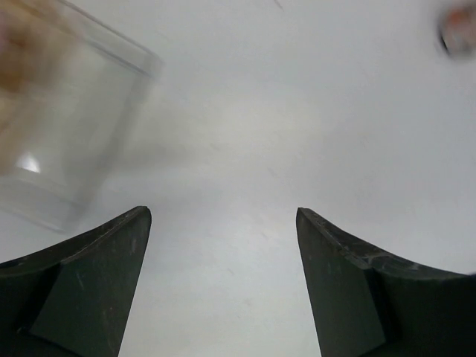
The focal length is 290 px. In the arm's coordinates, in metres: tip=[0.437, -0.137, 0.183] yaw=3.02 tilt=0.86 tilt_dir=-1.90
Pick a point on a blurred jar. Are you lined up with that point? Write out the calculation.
Blurred jar: pixel (455, 33)
Going straight down, the gripper lands at: (193, 190)
Offset right in the image: about 0.290 m
Offset up in the image: about 0.174 m
Image right, in the arm's axes = (cos(yaw), sin(yaw)) = (cos(3.02), sin(3.02)) = (-0.993, 0.121)
Image up, in the arm's axes = (-sin(yaw), cos(yaw)) = (-0.121, -0.993)
Move = offset right * image right + offset up * image up = 0.290 * (-0.993, 0.121) + 0.174 * (-0.121, -0.993) = (-0.309, -0.138) m
New position = tip + move = (0.437, -0.137) + (-0.309, -0.138) = (0.128, -0.275) m
Distance to move = sqrt((-0.309)^2 + (-0.138)^2) = 0.338 m
Lined up (within 0.02 m)? 0.338 >= 0.02, so no
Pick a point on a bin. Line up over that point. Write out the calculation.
Bin: pixel (67, 126)
Going straight down, the gripper lands at: (193, 190)
Offset right in the image: about -0.117 m
Offset up in the image: about 0.061 m
Image right, in the arm's axes = (cos(yaw), sin(yaw)) = (cos(3.02), sin(3.02)) = (-0.993, 0.121)
Image up, in the arm's axes = (-sin(yaw), cos(yaw)) = (-0.121, -0.993)
Move = offset right * image right + offset up * image up = -0.117 * (-0.993, 0.121) + 0.061 * (-0.121, -0.993) = (0.109, -0.075) m
New position = tip + move = (0.437, -0.137) + (0.109, -0.075) = (0.546, -0.212) m
Distance to move = sqrt(0.109^2 + (-0.075)^2) = 0.132 m
Lined up before the move (within 0.02 m)? 0.132 >= 0.02, so no
